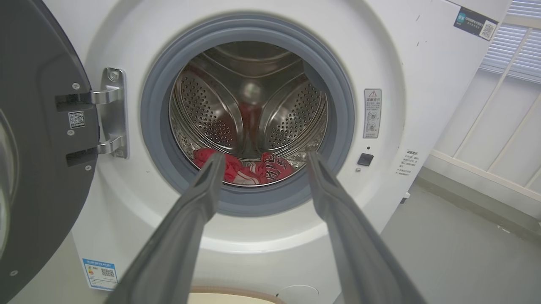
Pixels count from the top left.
Input: Which is farther away in this picture, the surface at x=403, y=104 or the surface at x=52, y=55?
Output: surface at x=403, y=104
Input: Could you figure out which of the surface at x=331, y=154 and the washing machine at x=401, y=50 is farther away?
Output: surface at x=331, y=154
Input: Determine whether the surface at x=166, y=243 is positioned at a distance of less than 30 mm from the camera. True or false?
Output: False.
Input: What distance is the surface at x=299, y=38 from the camera at (mm)? Number only.
Output: 279
Input: The surface at x=280, y=174 — depth (mm)? Number only.
Output: 582
Input: If I'm looking through this camera, how far away is the surface at x=129, y=105 (mm)? Number only.
Output: 312
Input: Straight-line distance, the surface at x=280, y=174 to the washing machine at x=401, y=50 (mm)? Number only.
Output: 397
Input: Estimate the real-world distance between the surface at x=331, y=154 and the surface at x=299, y=38. Give it in mm. Number only.
Output: 194
